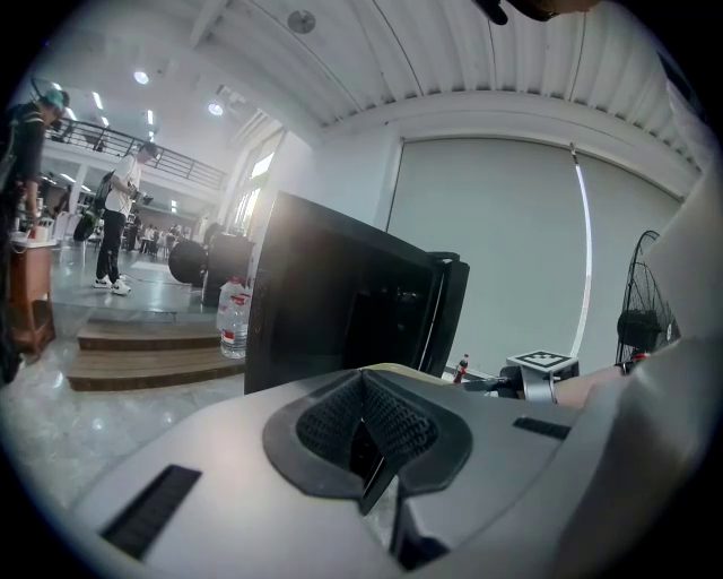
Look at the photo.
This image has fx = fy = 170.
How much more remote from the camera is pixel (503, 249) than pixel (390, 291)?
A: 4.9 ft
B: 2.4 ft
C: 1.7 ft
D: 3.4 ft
B
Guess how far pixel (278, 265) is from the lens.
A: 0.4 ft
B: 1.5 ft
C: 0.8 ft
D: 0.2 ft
C
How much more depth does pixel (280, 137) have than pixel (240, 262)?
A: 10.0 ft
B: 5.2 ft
B
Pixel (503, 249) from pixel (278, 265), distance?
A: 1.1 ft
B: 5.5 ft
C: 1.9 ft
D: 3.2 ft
B
